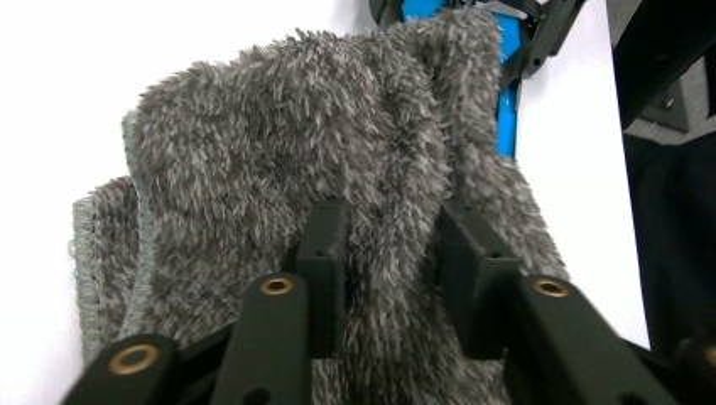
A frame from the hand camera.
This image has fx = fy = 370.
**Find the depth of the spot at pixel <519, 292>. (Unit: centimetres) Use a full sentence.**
The range from the camera to the spot at pixel <519, 292> is 6.8 centimetres.

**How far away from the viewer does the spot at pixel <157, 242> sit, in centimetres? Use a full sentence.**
The distance between the lens and the spot at pixel <157, 242> is 10.1 centimetres.

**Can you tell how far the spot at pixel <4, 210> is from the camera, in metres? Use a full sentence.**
The z-distance from the camera to the spot at pixel <4, 210> is 0.124 metres.

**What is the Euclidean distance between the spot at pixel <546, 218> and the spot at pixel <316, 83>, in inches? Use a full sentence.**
The 3D distance between the spot at pixel <546, 218> and the spot at pixel <316, 83> comes to 4.4 inches.

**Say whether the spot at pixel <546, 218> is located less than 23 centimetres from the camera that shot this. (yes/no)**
yes

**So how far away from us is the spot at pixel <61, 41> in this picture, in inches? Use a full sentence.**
The spot at pixel <61, 41> is at a depth of 6.2 inches.

